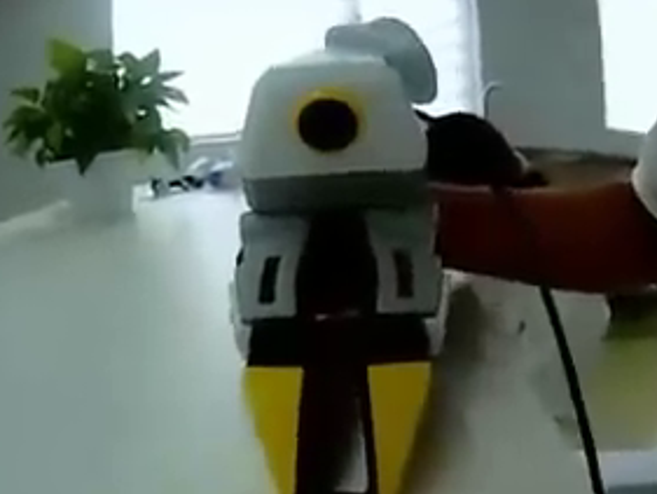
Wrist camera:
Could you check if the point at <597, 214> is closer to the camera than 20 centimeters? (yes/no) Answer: no
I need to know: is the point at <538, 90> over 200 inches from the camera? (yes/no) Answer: no
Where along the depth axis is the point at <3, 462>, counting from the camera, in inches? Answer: Its depth is about 6.1 inches.
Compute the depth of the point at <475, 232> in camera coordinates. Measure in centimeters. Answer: 30.8 centimeters, roughly.
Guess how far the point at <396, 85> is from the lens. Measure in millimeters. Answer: Approximately 188 millimeters.
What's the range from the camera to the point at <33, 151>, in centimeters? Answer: It's 85.8 centimeters away.
